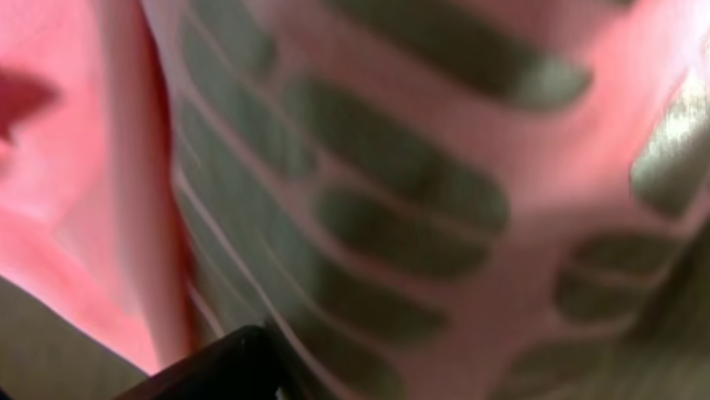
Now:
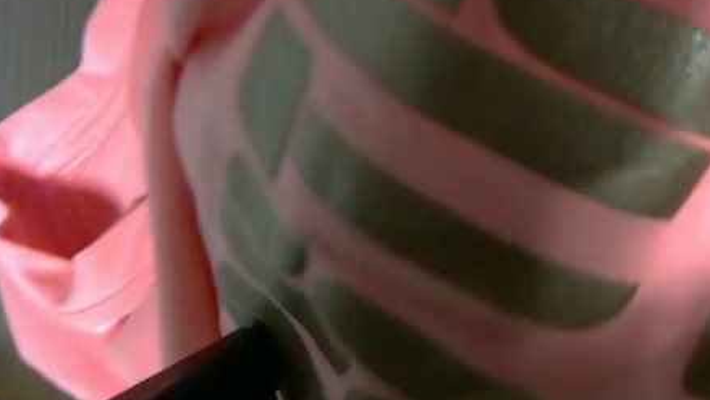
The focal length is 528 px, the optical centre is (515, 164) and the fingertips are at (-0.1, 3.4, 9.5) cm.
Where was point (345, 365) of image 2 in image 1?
[316, 160]
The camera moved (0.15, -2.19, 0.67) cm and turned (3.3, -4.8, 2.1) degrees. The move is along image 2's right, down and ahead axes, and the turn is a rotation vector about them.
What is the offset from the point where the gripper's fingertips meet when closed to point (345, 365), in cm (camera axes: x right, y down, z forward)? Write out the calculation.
In image 1: (316, 160)
Lens distortion: small
Without the rotation = (316, 160) rotated by (-3.3, 4.8, -2.1) degrees = (365, 196)
Parallax in y = 196 - 365 = -169 px
Pixels from centre = 196 - 164 = 32 px
Depth = (focal length × move down - pixels from centre × move ahead) / parallax = (528 × (-2.19) - 32 × 0.67) / (-169) = (-1156.32 - 21.44) / (-169) = -1177.76 / (-169) = 7.0 cm
Right of the camera = (x - centre x) × depth / focal length = (345 - 515) × 7.0 / 528 = -2.3 cm
Down from the camera = (y - centre y) × depth / focal length = (365 - 164) × 7.0 / 528 = 2.7 cm
From the fingertips = (right, down, depth) - fingertips = (-2.3, 2.7, 7.0) - (-0.1, 3.4, 9.5) = (-2.2, -0.7, -2.5) cm
Would closing now pinch that exact spot? maybe
